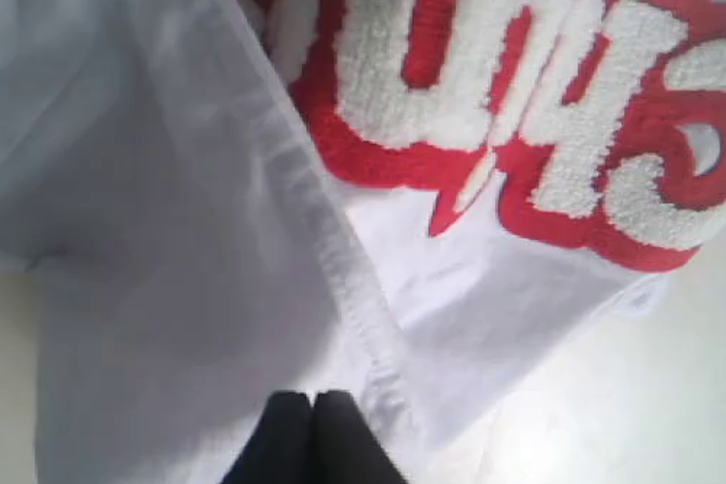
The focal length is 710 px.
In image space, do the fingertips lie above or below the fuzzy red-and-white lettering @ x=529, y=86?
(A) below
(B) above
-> A
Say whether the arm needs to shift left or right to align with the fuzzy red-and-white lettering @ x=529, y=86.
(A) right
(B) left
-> A
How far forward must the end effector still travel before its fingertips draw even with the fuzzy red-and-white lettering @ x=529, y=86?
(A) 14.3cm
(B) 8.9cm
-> B
